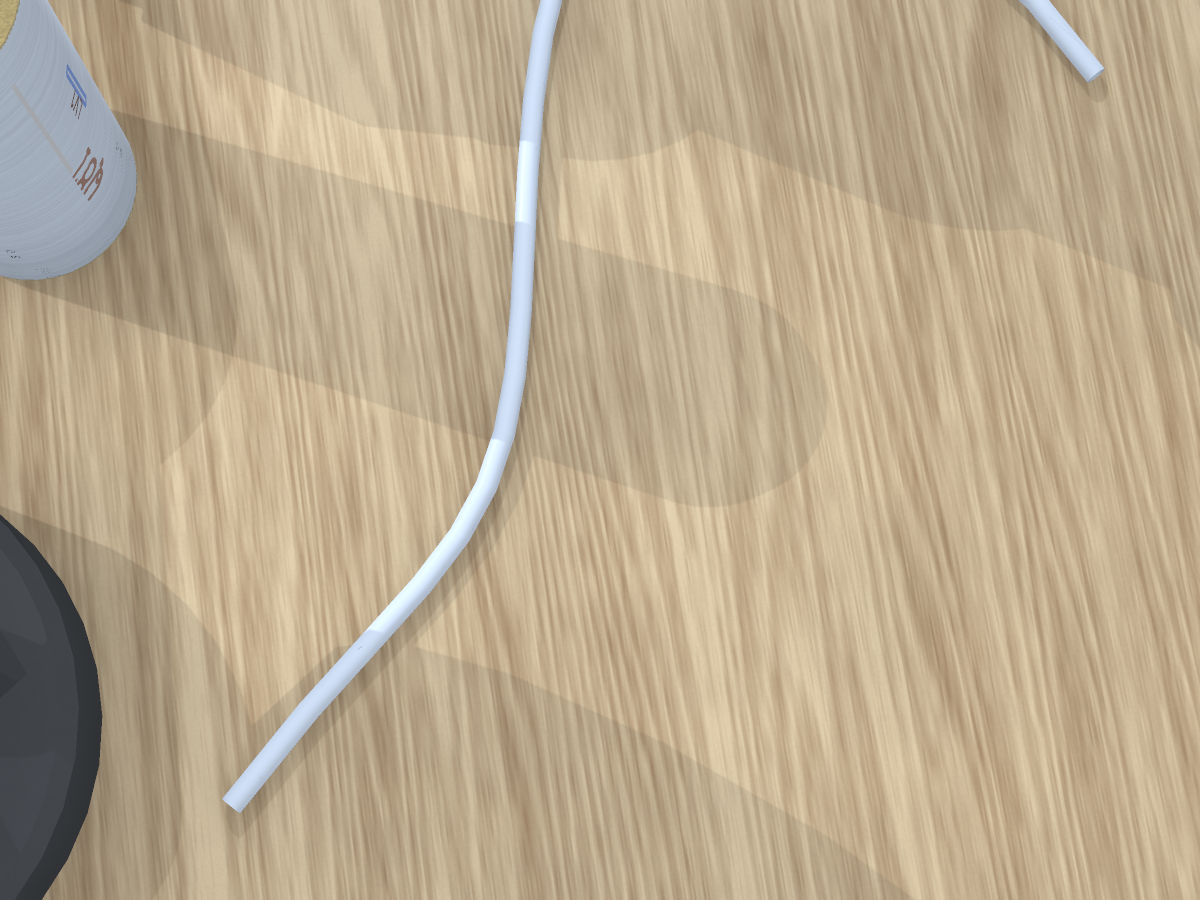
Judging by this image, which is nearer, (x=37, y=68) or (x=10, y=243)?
(x=37, y=68)

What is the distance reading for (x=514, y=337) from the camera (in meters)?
0.565

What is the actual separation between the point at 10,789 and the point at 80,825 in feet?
0.104

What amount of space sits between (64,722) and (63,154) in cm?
13.4

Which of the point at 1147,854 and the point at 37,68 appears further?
the point at 1147,854

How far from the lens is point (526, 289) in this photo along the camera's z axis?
568 millimetres

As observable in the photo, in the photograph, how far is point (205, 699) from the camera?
550 mm

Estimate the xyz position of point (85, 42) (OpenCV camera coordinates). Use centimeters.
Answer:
(-13.9, -11.0, 58.5)

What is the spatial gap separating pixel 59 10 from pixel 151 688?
186mm

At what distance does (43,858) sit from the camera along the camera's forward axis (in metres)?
0.513

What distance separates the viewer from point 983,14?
1.940 ft

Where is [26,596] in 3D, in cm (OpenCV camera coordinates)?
(-13.7, 3.5, 52.0)

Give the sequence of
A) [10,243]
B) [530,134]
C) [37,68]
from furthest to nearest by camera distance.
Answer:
[530,134] → [10,243] → [37,68]

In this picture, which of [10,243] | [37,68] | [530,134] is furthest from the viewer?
[530,134]

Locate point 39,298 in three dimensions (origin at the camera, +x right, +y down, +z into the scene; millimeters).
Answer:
(-147, -40, 571)

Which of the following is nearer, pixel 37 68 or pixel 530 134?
pixel 37 68

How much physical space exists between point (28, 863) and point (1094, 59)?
1.126 ft

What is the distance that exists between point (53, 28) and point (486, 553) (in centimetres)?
17.0

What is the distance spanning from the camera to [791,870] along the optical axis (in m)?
0.544

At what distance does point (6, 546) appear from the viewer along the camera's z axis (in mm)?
523

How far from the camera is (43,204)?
519 millimetres

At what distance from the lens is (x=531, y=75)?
58.0 cm

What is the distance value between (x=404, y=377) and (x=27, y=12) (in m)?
0.150
